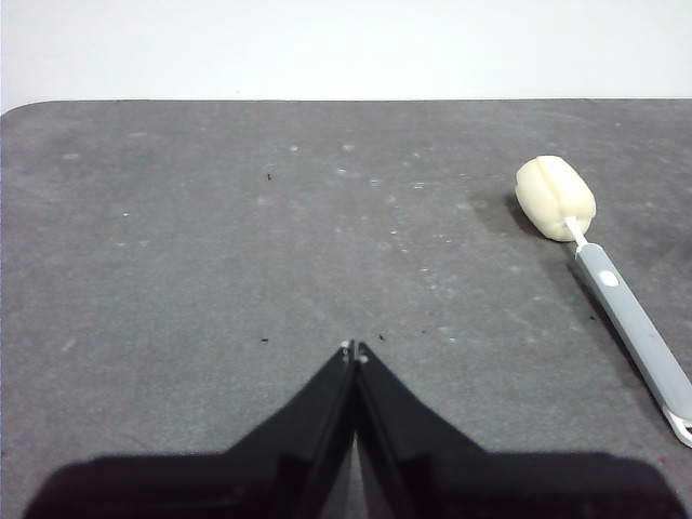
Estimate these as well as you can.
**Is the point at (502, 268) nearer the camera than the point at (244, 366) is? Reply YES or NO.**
NO

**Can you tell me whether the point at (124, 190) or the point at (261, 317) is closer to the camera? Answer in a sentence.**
I'd say the point at (261, 317).

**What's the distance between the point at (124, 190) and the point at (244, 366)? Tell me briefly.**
Straight line: 27.0 cm.

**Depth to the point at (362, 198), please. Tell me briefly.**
47.7 cm from the camera.

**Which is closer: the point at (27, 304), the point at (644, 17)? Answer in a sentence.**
The point at (27, 304) is nearer the lens.

